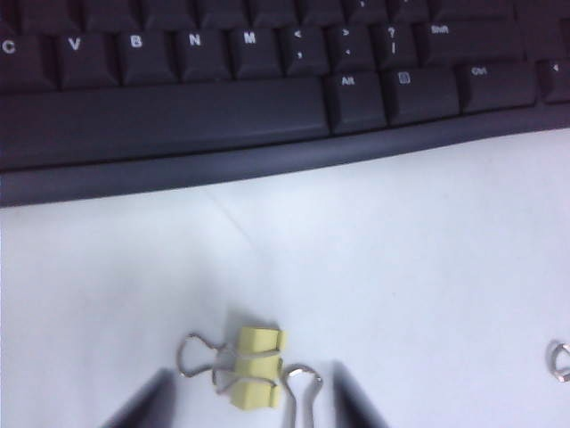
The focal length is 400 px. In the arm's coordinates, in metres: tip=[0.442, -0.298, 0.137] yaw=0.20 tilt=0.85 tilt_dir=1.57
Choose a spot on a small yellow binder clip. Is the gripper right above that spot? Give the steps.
Small yellow binder clip: pixel (256, 366)
Where the gripper would land: (235, 367)
Offset right in the image ≈ 0.007 m
Offset up in the image ≈ 0.001 m
Image right, in the arm's axes = (cos(yaw), sin(yaw)) = (cos(0.20), sin(0.20)) = (0.980, 0.199)
Image up, in the arm's axes = (-sin(yaw), cos(yaw)) = (-0.199, 0.980)
Move = offset right × image right + offset up × image up = 0.007 × (0.980, 0.199) + 0.001 × (-0.199, 0.980) = (0.007, 0.002) m
Target = tip + move = (0.442, -0.298) + (0.007, 0.002) = (0.449, -0.296) m
Length of the move = √(0.007² + 0.002²) = 0.007 m
Lined up (within 0.02 m)? 0.007 < 0.02, so yes
